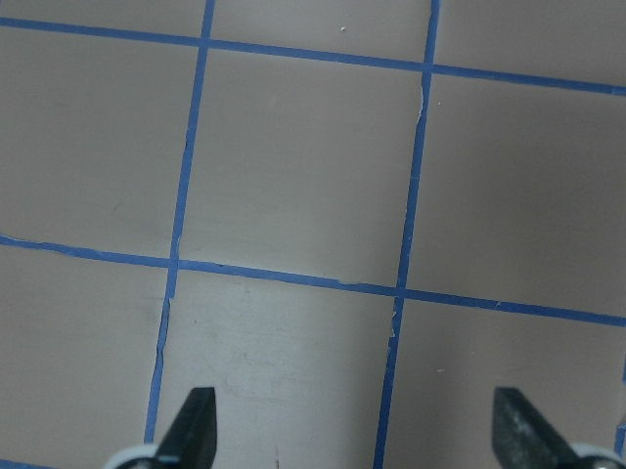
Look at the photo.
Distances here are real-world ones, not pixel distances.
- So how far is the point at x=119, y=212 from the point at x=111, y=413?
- Approx. 21.5 centimeters.
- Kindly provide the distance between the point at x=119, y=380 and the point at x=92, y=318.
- Approx. 7.3 centimeters.
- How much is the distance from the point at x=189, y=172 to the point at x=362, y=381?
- Approx. 28.7 centimeters.
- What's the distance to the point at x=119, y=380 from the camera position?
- Approx. 48.1 centimeters.
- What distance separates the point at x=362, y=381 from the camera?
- Approx. 47.2 centimeters.
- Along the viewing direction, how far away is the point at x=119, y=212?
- Approx. 48.6 centimeters.
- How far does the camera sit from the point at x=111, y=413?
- Approx. 48.0 centimeters.
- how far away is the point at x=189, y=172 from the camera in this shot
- Approx. 48.5 centimeters.
